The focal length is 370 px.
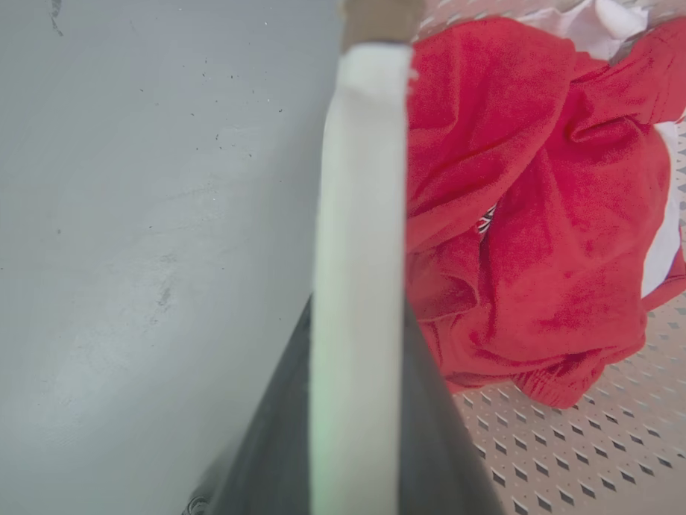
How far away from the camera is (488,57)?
0.519 ft

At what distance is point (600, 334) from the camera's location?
0.177m

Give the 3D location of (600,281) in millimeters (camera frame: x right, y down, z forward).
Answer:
(130, 12, 174)

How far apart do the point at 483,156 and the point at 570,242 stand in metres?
0.057

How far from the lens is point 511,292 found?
163 millimetres

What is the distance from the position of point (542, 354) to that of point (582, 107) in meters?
0.124

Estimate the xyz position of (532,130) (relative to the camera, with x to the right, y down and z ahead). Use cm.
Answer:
(8.1, -5.4, 14.8)

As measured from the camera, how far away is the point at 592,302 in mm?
174

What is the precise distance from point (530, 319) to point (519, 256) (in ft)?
0.111

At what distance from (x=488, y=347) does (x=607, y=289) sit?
0.068m

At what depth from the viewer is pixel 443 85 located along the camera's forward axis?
161mm

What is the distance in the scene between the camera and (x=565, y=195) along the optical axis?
0.162 metres

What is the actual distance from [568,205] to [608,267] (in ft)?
0.137

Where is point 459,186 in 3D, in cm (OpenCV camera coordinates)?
(5.3, -3.2, 16.0)

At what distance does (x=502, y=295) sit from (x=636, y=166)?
0.294 ft

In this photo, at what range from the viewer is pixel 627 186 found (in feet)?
0.530

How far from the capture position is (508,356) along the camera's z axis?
0.587 feet
